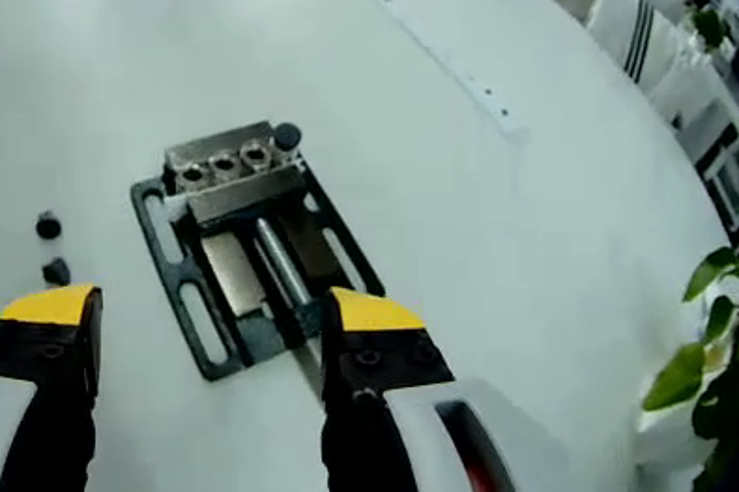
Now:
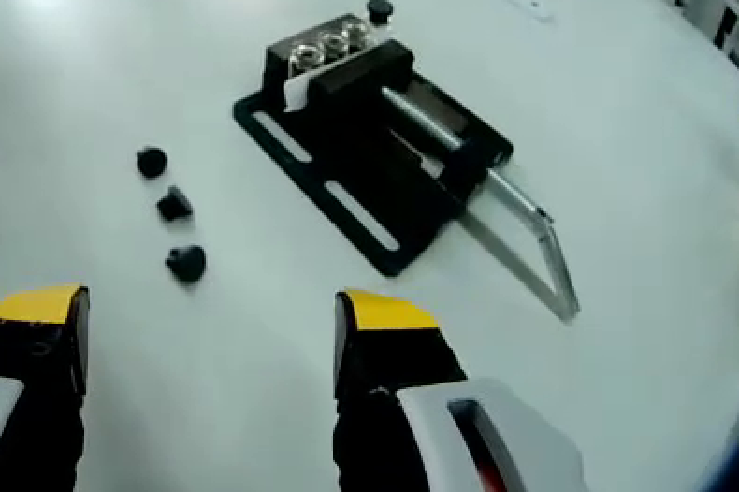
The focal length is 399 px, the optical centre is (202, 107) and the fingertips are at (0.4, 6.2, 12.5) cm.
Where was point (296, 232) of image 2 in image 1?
[146, 323]
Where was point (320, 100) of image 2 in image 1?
[191, 224]
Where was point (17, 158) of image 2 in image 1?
out of view
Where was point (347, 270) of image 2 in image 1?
[176, 366]
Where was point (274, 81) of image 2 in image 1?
[168, 179]
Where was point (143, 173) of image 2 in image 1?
[40, 234]
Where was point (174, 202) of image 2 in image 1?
[54, 273]
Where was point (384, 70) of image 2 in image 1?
[266, 203]
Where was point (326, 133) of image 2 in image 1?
[197, 245]
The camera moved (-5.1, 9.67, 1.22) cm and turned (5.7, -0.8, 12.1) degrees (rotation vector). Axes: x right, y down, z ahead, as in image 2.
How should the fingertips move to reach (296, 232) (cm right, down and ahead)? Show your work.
Match in image 1: (146, 323)
Lens distortion: too large to triangulate
Depth: about 19.8 cm
Right of the camera: about 4.9 cm
Down from the camera: about 6.6 cm
Offset = (right, down, depth) - fingertips = (4.9, 6.6, 19.8) - (0.4, 6.2, 12.5) = (4.5, 0.4, 7.3) cm
Would closing now pinch that exact spot? no
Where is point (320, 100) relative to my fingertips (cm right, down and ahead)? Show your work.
Match in image 1: (191, 224)
Lens distortion: small
With the camera's turn undone = (191, 224) rotated by (-5.7, 0.8, -12.1) degrees = (226, 267)
Disparity in y = 267 - 100 = 167 px
Pixels from centre = 267 - 107 = 160 px
Depth = (focal length * move down - pixels from centre * move ahead) / disparity = (399 * 9.67 - 160 * 1.22) / 167 = (3858.33 - 195.2) / 167 = 3663.13 / 167 = 21.9 cm
Right of the camera: about 6.7 cm
Down from the camera: about -0.4 cm
Offset = (right, down, depth) - fingertips = (6.7, -0.4, 21.9) - (0.4, 6.2, 12.5) = (6.3, -6.6, 9.4) cm
Would closing now pinch that exact spot? no
